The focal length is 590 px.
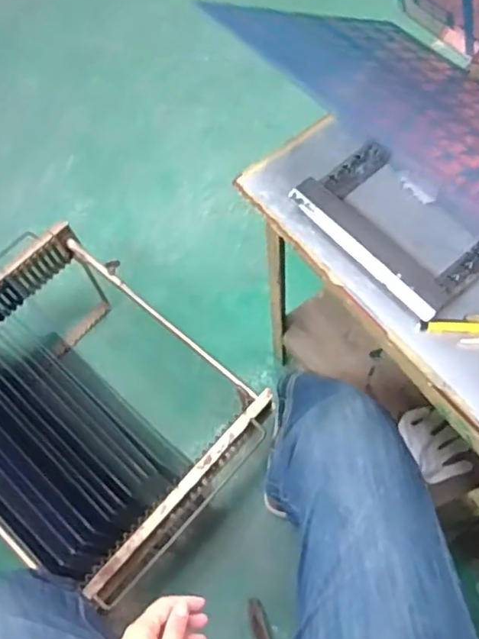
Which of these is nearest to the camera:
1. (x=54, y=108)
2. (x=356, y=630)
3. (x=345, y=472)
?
(x=356, y=630)

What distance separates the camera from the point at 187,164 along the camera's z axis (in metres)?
1.295

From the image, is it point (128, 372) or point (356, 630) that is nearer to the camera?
point (356, 630)

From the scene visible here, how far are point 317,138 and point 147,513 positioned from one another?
1.745 ft

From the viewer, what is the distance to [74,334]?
113.9cm

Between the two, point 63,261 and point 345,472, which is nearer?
point 345,472

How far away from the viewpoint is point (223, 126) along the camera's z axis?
131.8 cm

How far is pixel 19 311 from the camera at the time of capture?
1090mm

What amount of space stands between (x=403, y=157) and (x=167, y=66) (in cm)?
93.7

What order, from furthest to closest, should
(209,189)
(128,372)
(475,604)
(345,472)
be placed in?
(209,189), (128,372), (475,604), (345,472)

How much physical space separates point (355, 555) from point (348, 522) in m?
0.029

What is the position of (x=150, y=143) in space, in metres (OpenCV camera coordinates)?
(-0.199, -0.392, 1.335)

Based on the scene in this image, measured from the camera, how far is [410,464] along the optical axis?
57.1 cm

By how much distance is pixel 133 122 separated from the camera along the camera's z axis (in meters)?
1.365

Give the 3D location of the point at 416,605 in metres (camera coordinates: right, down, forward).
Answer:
(0.151, 0.244, 0.496)

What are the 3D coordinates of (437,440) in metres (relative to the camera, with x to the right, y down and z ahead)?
(0.292, 0.179, 0.861)

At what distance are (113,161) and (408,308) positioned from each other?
0.923 meters

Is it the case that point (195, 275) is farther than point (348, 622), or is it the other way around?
point (195, 275)

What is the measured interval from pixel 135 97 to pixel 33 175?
0.989ft

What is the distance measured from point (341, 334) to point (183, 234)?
0.451m

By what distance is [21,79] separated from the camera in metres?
1.412

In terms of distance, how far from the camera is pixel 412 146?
65.0cm

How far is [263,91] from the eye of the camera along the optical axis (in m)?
1.339
